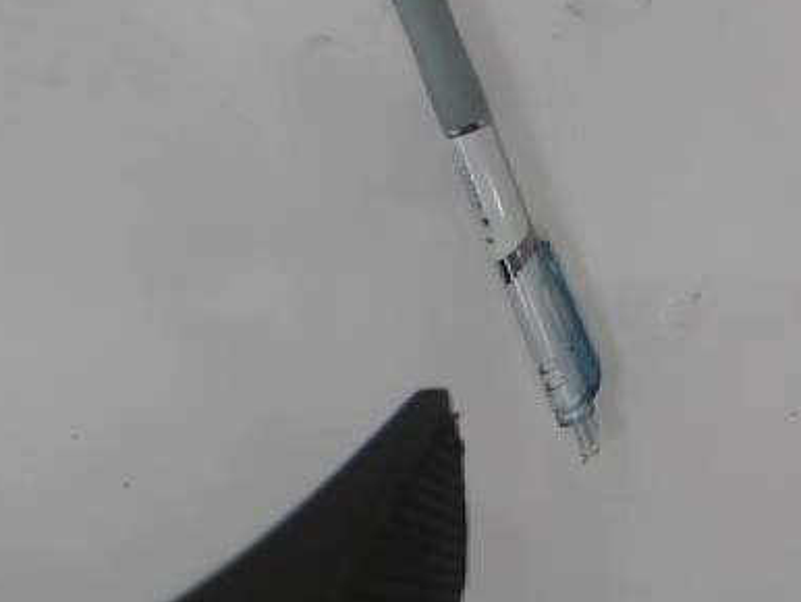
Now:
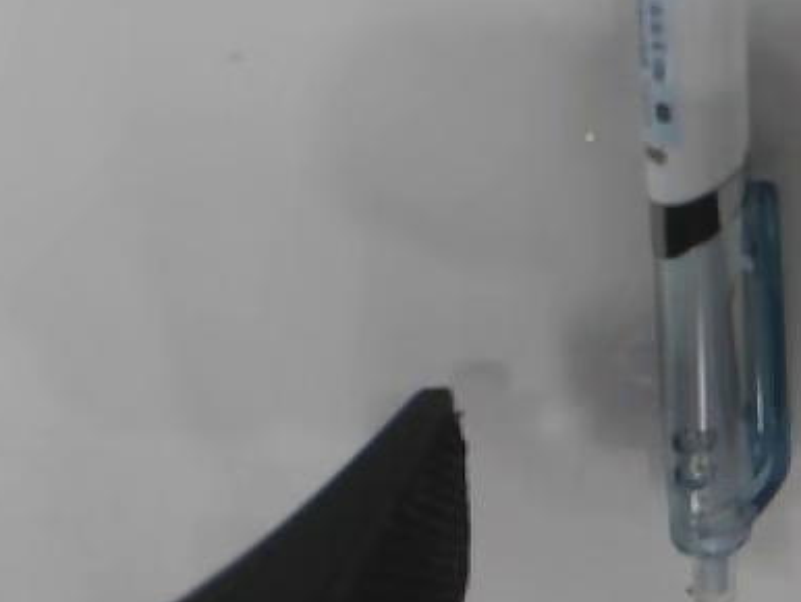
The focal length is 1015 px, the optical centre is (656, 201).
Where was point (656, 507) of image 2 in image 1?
[552, 418]
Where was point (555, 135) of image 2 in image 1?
[449, 249]
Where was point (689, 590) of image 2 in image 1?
[583, 459]
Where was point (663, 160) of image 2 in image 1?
[493, 241]
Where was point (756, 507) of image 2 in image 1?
[591, 393]
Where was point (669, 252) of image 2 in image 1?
[509, 280]
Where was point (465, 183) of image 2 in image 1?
[417, 282]
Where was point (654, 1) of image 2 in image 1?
[469, 179]
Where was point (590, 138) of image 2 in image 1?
[465, 245]
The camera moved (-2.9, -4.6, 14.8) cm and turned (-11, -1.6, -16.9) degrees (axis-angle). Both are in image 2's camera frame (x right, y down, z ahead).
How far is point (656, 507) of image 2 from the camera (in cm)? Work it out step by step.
Match in image 1: (552, 418)
Lens distortion: small
Without the rotation = (552, 418) rotated by (11, 1.6, 16.9) degrees = (553, 188)
Disparity in y = 188 - 507 = -319 px
Pixels from centre = 188 - 201 = -13 px
Depth = (focal length × move down - pixels from centre × move ahead) / disparity = (1015 × (-4.6) - (-13) × 14.8) / (-319) = (-4669 - (-192.4)) / (-319) = -4476.6 / (-319) = 14.0 cm
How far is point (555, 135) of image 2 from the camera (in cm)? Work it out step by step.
Match in image 1: (449, 249)
Lens distortion: small
Without the rotation = (449, 249) rotated by (11, 1.6, 16.9) degrees = (499, -3)
Disparity in y = -3 - 135 = -138 px
Pixels from centre = -3 - 201 = -204 px
Depth = (focal length × move down - pixels from centre × move ahead) / disparity = (1015 × (-4.6) - (-204) × 14.8) / (-138) = (-4669 - (-3019.2)) / (-138) = -1649.8 / (-138) = 12.0 cm
